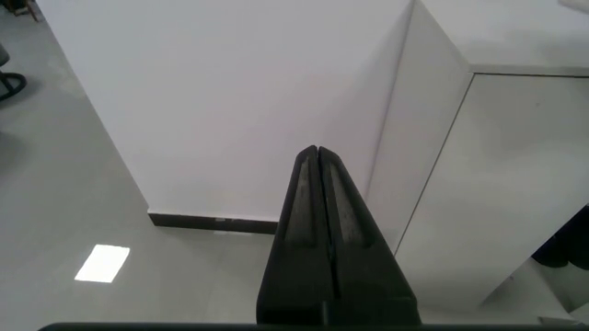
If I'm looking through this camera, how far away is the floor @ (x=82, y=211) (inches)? 42.4
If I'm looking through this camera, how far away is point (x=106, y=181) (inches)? 45.3
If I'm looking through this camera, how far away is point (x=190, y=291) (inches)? 35.3
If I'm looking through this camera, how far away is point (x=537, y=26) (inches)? 15.3
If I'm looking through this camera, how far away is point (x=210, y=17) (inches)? 20.2
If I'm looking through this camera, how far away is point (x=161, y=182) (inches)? 34.8
